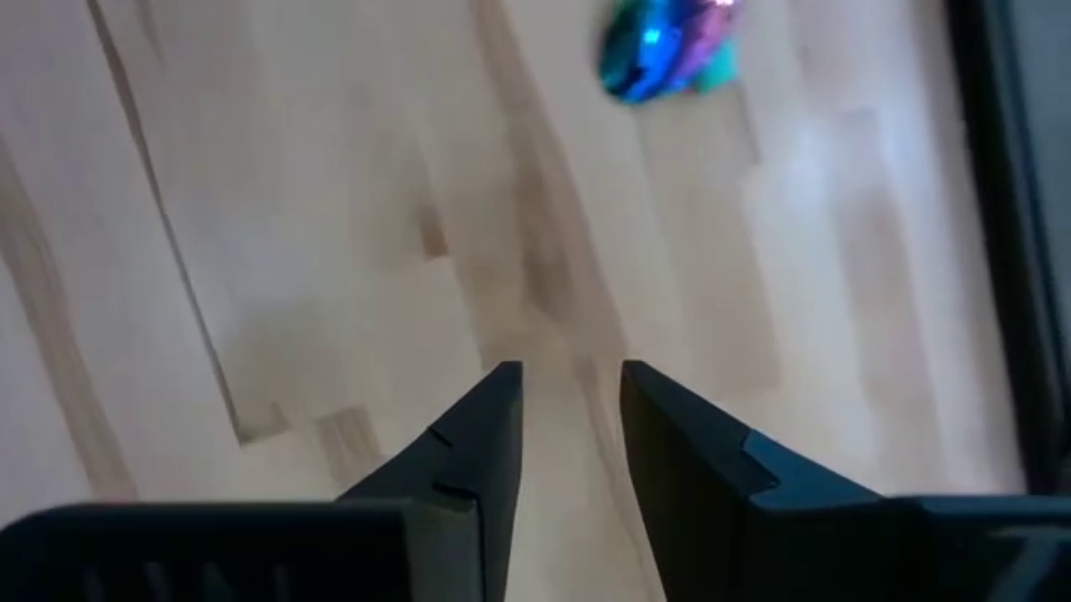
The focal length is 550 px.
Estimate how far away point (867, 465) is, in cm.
26.5
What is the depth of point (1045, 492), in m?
0.291
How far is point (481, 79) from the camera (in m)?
0.205
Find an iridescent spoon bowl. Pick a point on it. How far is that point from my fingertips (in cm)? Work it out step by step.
Where the fingertips would meet: pixel (587, 392), depth ≈ 10.9 cm
Iridescent spoon bowl: pixel (668, 49), depth ≈ 21.5 cm
Forward = object depth - fingertip depth = 21.5 - 10.9 = 10.6 cm
Right of the fingertips ≈ 4.2 cm
Down from the fingertips ≈ -11.7 cm
Distance = √(forward² + right² + down²) = √(10.6² + 4.2² + (-11.7)²) = 16.3 cm
